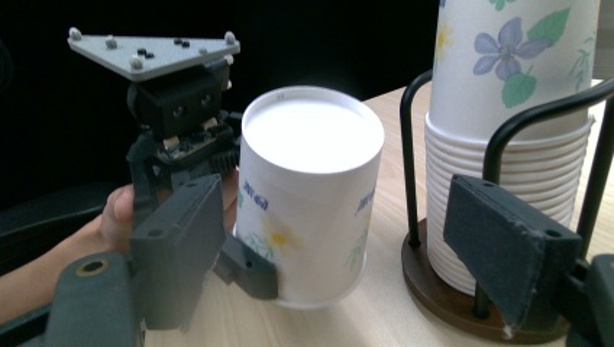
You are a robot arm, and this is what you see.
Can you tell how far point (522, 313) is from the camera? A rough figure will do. 68mm
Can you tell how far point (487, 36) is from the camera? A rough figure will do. 127mm
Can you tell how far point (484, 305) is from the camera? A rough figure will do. 168mm
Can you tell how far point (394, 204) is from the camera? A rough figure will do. 292mm
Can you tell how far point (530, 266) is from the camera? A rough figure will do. 65mm
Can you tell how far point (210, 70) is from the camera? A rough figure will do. 190mm
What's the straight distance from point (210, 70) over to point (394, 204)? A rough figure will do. 196mm
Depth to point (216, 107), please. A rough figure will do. 198mm
